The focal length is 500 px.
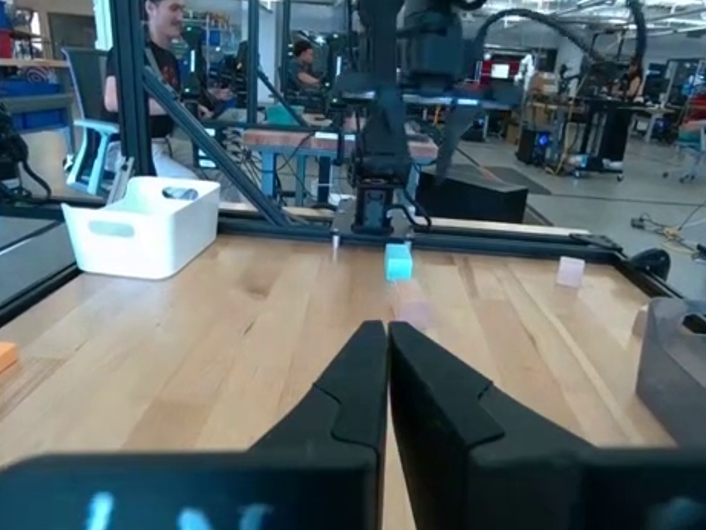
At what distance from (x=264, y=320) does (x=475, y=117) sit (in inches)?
11.67

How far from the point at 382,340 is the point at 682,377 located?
1.218 feet

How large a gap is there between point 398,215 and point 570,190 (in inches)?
168.38

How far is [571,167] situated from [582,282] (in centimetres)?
462.4

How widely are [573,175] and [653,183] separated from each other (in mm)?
802

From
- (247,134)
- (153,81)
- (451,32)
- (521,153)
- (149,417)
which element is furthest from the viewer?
(521,153)

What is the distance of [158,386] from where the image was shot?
0.391 metres

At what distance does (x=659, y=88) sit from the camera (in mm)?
4485

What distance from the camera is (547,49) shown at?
4.655 metres

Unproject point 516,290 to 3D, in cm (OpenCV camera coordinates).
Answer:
(21.0, 3.2, 63.5)

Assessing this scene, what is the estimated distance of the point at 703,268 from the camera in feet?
11.961

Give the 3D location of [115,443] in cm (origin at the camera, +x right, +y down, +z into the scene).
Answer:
(-16.1, 12.1, 32.9)

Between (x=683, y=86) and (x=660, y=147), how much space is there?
2.579 feet

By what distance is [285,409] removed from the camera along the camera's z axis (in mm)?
378

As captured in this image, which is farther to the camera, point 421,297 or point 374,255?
point 374,255

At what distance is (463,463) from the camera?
6.5cm

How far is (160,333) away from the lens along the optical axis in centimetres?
47.0

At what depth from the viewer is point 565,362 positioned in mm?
477

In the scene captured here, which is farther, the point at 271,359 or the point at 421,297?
the point at 421,297

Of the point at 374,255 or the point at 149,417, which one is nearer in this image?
the point at 149,417

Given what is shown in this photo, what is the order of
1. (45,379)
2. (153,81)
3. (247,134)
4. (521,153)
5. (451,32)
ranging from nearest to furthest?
(45,379) → (451,32) → (153,81) → (247,134) → (521,153)

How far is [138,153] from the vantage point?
0.742 meters

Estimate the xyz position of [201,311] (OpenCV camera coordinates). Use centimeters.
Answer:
(-16.0, 4.9, 51.6)
